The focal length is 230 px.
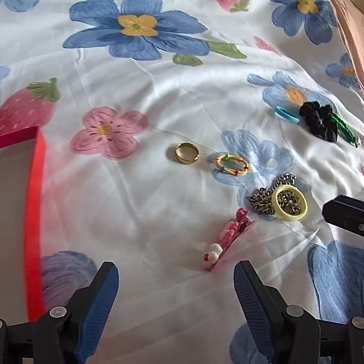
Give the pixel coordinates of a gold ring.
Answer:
(186, 152)

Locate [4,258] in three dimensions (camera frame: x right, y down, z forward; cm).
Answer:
(-14.0, 5.6, 13.9)

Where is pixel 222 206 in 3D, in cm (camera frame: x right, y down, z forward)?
(3.4, 2.1, 19.6)

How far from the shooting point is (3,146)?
191 millimetres

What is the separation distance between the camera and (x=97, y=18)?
0.359 metres

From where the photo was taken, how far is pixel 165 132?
9.40 inches

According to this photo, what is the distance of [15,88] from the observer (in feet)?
0.848

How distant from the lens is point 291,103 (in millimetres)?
330

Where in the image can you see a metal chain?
(263, 201)

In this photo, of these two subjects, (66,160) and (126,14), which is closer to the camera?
(66,160)

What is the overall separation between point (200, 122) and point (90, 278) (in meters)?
0.191

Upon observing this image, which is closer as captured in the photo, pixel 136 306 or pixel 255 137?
pixel 136 306

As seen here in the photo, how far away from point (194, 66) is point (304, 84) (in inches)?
9.99

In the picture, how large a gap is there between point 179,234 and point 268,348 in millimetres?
120

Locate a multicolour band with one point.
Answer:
(230,165)

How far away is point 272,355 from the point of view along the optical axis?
0.055 m

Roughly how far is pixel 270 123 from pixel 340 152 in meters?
0.116

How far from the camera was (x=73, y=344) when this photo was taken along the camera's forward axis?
0.056 meters

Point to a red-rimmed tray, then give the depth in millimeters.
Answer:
(35, 212), 154 millimeters

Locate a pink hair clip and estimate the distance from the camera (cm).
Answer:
(226,240), 16.4 cm

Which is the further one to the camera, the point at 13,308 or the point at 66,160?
the point at 66,160

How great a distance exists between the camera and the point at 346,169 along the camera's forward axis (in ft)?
0.864

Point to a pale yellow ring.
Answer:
(287, 203)
